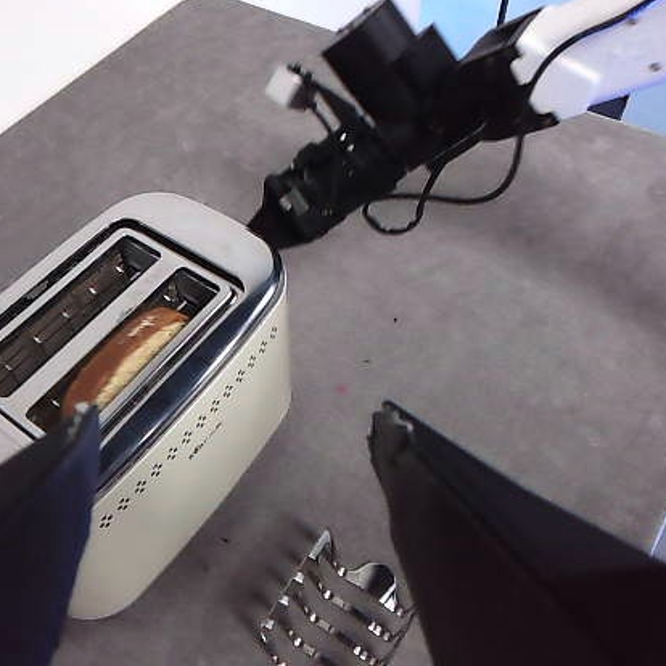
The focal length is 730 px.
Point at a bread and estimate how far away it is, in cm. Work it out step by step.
Location: (142, 337)
Edge pixels: (66, 413), (169, 309)
Apparent size = sqrt((169 - 66)^2 + (413 - 309)^2) = 146 px
Real size: about 9.1 cm
Distance = focal length * real size / apparent size = 730 * 9.1 / 146 = 45.5 cm
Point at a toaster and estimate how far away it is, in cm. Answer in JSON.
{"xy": [189, 415], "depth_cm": 43.6}
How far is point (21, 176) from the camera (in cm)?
84.4
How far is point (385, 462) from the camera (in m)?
0.123
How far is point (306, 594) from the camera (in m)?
0.520
